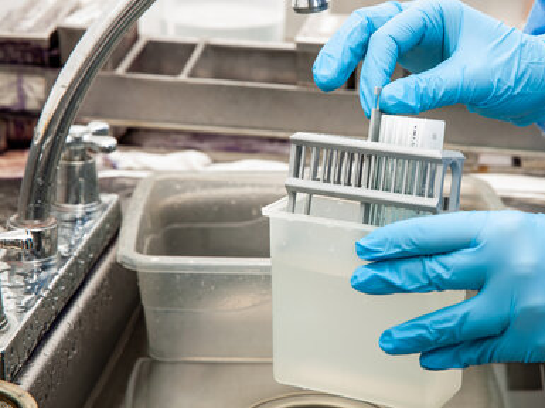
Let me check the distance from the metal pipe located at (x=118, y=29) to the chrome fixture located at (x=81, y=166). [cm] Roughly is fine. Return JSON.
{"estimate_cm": 16}
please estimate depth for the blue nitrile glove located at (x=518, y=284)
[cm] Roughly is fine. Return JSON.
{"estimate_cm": 74}
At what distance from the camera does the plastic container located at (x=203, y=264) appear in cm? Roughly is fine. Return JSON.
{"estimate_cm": 85}
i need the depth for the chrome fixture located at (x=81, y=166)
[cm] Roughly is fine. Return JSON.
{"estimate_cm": 91}
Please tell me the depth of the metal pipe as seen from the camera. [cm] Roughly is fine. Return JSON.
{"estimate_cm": 79}
